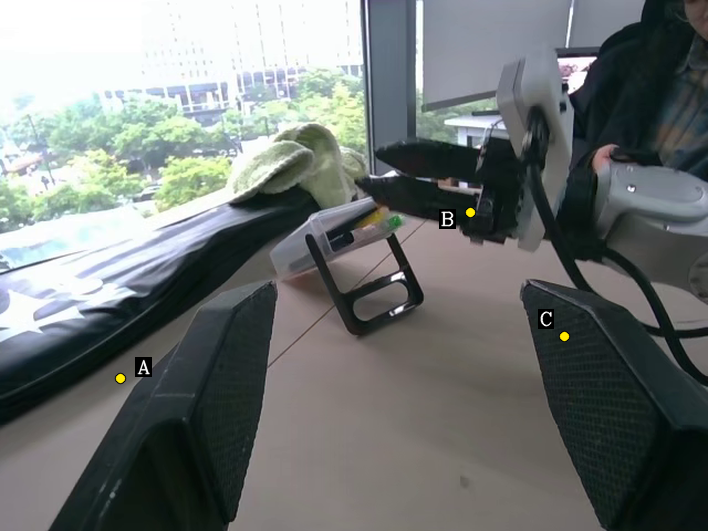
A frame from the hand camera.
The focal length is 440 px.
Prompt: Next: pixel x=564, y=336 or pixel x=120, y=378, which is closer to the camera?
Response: Pixel x=564, y=336

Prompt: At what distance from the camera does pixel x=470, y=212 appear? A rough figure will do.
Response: 26 cm

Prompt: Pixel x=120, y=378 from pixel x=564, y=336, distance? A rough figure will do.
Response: 32 cm

